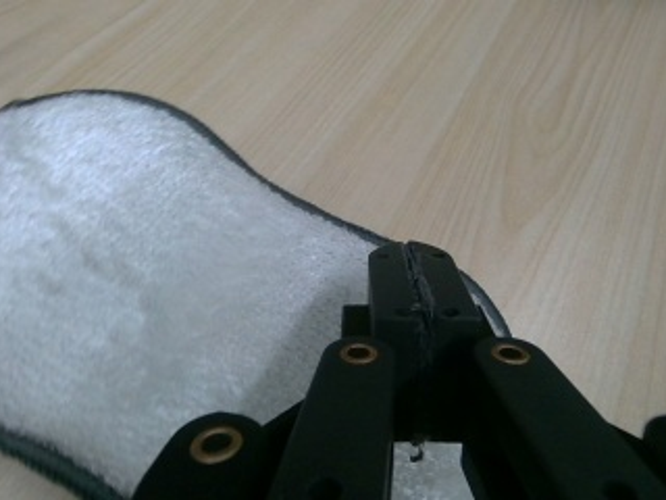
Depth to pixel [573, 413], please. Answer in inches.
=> ~2.2 inches
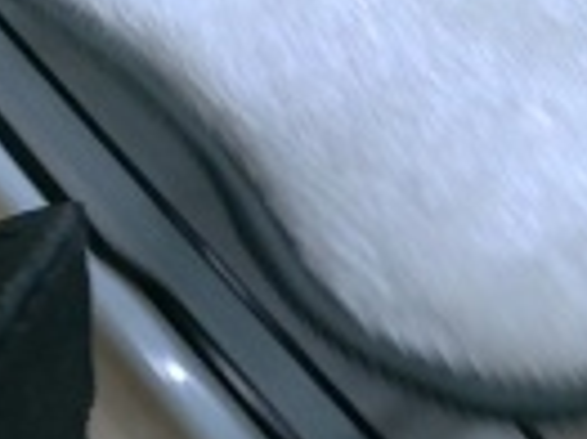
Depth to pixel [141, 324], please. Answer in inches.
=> ~6.1 inches
